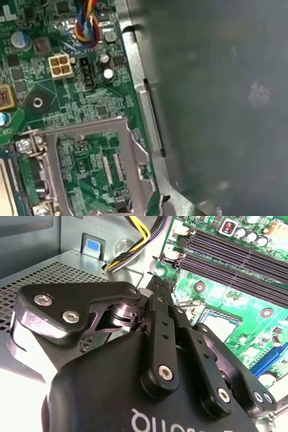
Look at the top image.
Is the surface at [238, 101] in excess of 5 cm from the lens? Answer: Yes.
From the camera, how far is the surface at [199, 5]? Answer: Roughly 10.8 cm.
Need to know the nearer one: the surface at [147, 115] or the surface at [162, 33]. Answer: The surface at [162, 33].
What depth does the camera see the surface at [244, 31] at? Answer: Roughly 8.5 cm.
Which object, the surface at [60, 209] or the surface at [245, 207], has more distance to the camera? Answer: The surface at [60, 209].
